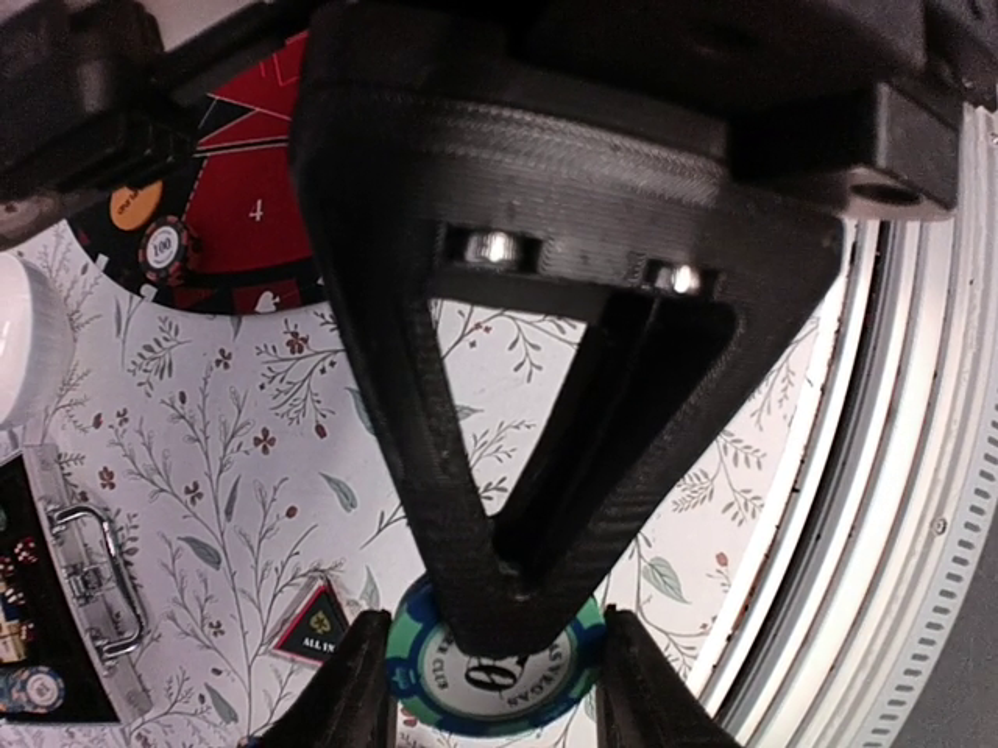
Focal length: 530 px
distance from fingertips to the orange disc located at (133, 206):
35.3 cm
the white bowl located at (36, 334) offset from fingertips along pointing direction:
15.5 cm
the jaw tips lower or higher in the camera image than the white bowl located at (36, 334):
Lower
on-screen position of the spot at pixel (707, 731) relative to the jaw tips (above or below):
Below
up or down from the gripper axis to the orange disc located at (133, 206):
Up
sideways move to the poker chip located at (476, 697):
Left: 0.3 cm
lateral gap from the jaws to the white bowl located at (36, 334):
Left: 27.0 cm
